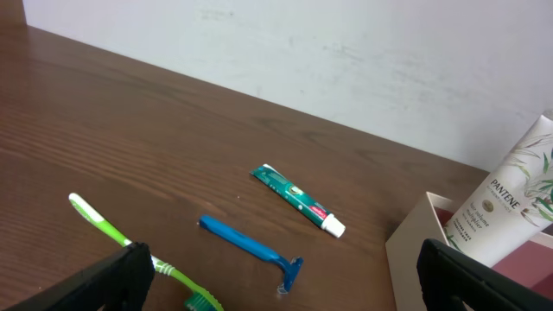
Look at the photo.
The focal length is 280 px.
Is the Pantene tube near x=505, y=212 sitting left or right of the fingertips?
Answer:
right
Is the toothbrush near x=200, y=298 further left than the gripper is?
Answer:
Yes.
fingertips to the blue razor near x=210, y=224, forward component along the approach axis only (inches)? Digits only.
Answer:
6.3
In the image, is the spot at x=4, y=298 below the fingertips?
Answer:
Yes.
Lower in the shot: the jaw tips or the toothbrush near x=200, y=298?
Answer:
The toothbrush near x=200, y=298.
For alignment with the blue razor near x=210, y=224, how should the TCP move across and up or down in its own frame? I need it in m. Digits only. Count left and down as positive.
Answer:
(+0.071, +0.120)
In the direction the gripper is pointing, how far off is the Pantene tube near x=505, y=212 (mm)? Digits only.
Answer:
120
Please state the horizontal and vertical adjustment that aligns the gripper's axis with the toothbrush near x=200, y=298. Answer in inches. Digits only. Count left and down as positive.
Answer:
(+2.5, +5.2)
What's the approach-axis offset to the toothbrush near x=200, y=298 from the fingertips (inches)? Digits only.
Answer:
3.3
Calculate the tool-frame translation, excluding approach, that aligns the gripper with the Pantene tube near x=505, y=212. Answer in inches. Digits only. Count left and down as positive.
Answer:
(-7.6, +2.9)
